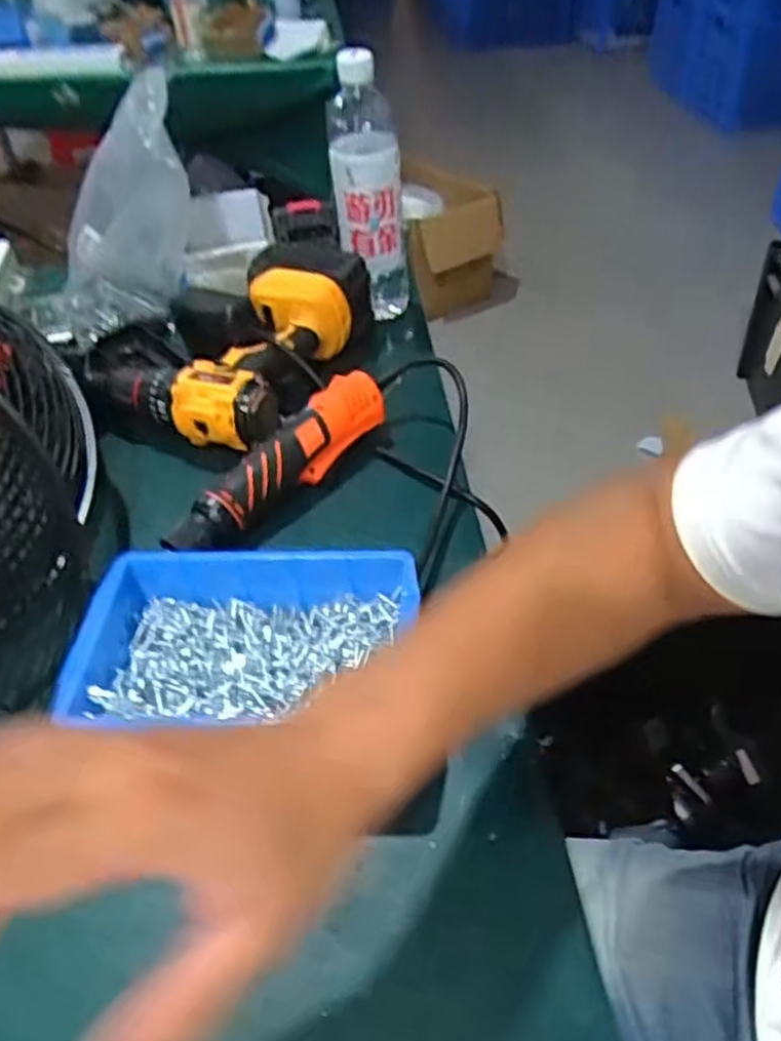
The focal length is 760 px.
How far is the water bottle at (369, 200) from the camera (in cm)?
75.1
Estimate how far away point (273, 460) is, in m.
0.582
